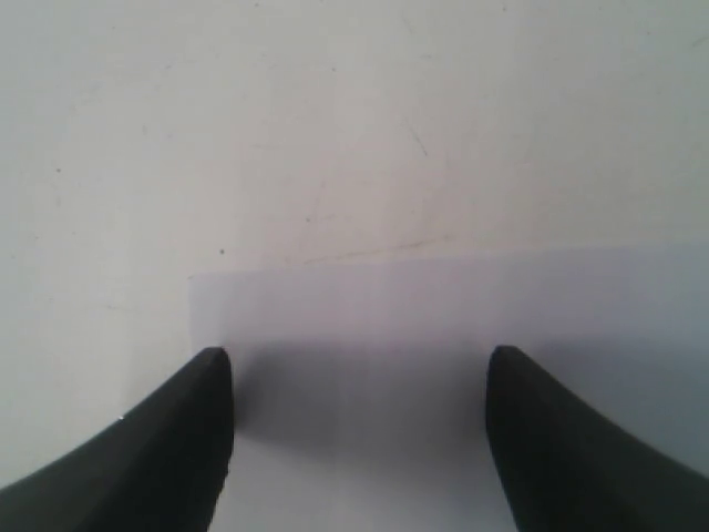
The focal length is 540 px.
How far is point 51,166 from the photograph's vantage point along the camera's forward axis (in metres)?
0.130

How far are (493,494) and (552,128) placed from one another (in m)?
0.086

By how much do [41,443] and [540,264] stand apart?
0.123 meters

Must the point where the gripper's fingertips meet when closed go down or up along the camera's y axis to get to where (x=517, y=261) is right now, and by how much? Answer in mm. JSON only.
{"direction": "up", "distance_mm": 27}

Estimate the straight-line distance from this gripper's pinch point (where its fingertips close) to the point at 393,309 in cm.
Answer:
2.0

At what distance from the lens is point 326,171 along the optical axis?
130 millimetres

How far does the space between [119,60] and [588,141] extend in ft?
0.371

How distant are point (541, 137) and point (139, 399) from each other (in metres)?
0.112

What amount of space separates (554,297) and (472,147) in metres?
0.040

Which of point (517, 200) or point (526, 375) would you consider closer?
point (526, 375)

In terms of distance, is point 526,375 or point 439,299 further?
point 439,299

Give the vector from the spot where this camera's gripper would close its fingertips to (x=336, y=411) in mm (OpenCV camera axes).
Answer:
(-5, 8, 7)

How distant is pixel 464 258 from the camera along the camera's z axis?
0.424ft

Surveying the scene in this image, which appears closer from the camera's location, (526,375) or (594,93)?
(526,375)

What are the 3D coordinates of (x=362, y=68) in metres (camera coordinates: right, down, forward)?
(0.002, -0.041, 0.131)

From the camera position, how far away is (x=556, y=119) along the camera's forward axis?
0.427 ft

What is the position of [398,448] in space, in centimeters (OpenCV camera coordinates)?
(1.1, 4.8, 12.7)

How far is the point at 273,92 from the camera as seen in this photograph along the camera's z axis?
0.131m

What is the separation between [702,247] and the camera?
0.425ft

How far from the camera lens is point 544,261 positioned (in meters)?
0.129

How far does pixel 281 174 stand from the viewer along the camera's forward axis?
0.130 meters

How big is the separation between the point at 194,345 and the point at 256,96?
0.060 meters

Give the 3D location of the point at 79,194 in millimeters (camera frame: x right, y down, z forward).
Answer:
(-64, -11, 129)

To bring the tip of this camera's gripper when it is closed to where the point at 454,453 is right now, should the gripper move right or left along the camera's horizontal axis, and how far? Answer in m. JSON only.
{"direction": "right", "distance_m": 0.022}

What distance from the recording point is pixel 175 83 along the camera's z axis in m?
0.131
